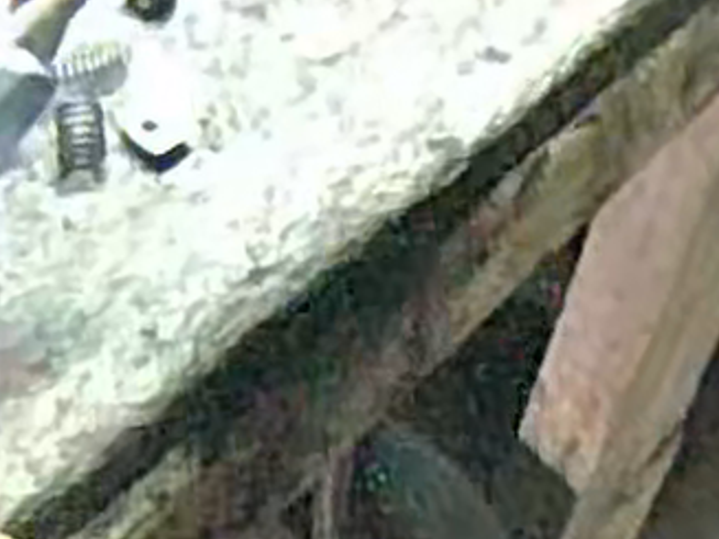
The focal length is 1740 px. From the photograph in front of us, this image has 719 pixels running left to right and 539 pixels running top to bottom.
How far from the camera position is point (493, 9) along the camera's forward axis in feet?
1.76

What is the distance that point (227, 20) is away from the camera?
0.52m

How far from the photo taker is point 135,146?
19.29 inches

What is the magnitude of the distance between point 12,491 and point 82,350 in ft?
0.14

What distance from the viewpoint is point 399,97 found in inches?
20.31

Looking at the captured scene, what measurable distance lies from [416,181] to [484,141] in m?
0.03

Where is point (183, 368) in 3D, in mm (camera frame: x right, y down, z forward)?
(-46, 26, 451)

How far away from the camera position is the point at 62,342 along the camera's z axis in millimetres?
448

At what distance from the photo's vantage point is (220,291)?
1.522ft

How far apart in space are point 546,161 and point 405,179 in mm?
66

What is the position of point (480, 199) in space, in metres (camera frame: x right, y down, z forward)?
(0.036, -0.021, 0.528)

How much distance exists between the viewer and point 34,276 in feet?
1.51

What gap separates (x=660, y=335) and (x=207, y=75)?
40.7 cm

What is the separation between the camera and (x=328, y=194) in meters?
0.49

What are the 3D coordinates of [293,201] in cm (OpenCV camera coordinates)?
(-1.9, -1.9, 48.6)

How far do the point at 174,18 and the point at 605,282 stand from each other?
1.168ft

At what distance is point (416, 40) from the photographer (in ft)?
1.74
